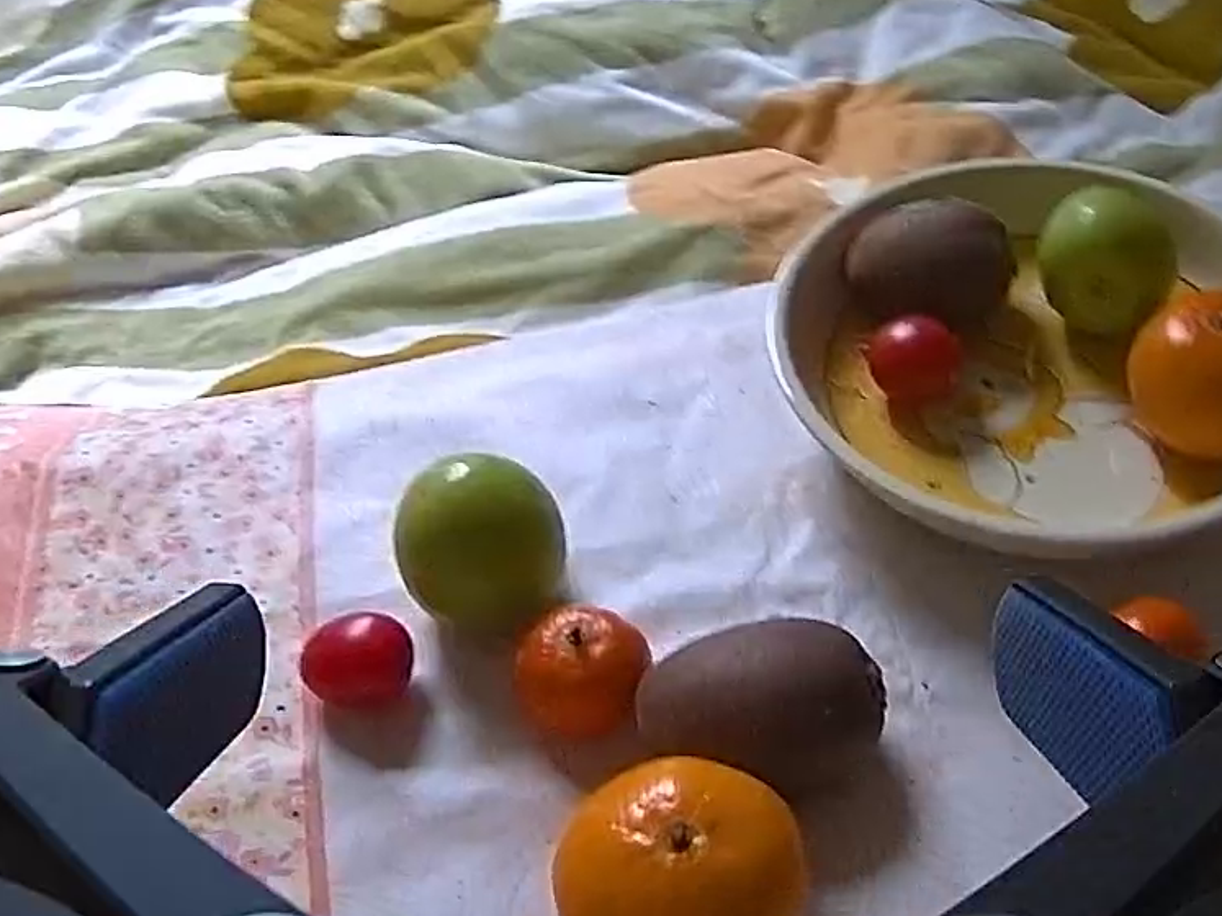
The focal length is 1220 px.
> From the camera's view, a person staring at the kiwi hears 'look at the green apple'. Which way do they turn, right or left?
left
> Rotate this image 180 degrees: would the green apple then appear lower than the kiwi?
yes
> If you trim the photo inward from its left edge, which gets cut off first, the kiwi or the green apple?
the green apple
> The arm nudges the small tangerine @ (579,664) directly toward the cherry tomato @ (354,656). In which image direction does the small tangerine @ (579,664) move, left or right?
left
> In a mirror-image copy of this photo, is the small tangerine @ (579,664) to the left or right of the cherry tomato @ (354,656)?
left
